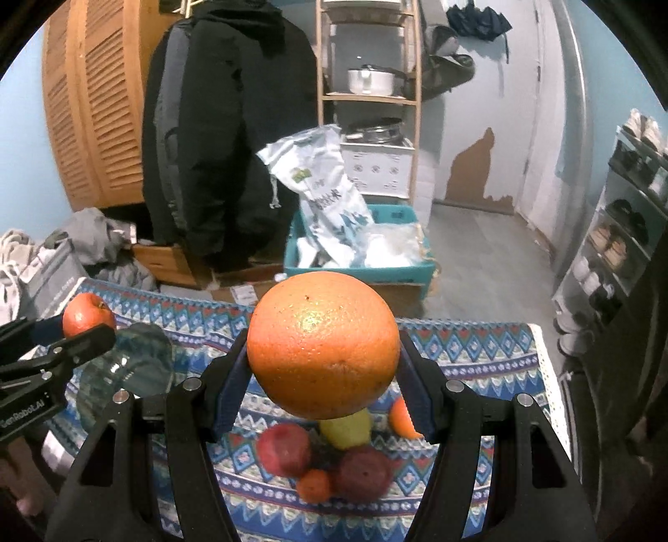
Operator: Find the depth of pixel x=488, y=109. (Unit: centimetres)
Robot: 109 centimetres
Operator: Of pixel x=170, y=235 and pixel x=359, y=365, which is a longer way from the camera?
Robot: Pixel x=170, y=235
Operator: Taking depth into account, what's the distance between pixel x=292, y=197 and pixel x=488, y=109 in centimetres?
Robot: 139 centimetres
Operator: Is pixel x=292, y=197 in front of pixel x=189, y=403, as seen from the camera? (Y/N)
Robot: N
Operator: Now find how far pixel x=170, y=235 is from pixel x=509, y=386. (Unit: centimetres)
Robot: 92 centimetres
